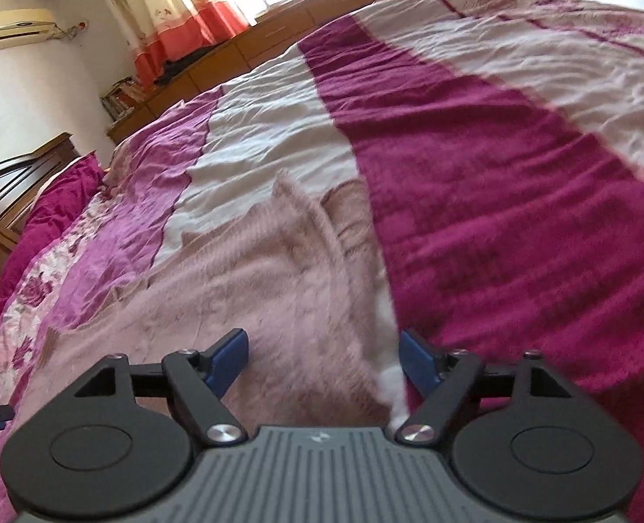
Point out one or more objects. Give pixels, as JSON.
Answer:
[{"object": "wooden headboard", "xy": [11, 190]}]

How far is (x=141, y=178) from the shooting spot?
2.663ft

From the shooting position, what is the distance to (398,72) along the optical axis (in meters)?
0.43

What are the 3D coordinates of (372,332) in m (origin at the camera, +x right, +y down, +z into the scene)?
(0.026, 0.036, 0.164)

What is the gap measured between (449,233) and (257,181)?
10.44 inches

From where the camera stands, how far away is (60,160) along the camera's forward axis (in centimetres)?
143.6

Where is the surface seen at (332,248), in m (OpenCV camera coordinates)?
(0.007, -0.008, 0.210)

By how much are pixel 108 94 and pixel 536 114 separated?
2.89 metres

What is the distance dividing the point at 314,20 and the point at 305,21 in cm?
5.6

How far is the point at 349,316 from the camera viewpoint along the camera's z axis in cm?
16.5

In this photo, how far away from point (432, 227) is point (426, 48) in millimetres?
447

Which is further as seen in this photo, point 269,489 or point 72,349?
point 72,349

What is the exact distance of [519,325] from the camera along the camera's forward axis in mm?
126

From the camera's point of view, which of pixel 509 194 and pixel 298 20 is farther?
pixel 298 20

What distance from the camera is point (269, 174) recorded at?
38.1 centimetres

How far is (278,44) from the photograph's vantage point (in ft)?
6.00

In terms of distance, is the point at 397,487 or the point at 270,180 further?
the point at 270,180

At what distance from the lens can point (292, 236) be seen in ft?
0.79
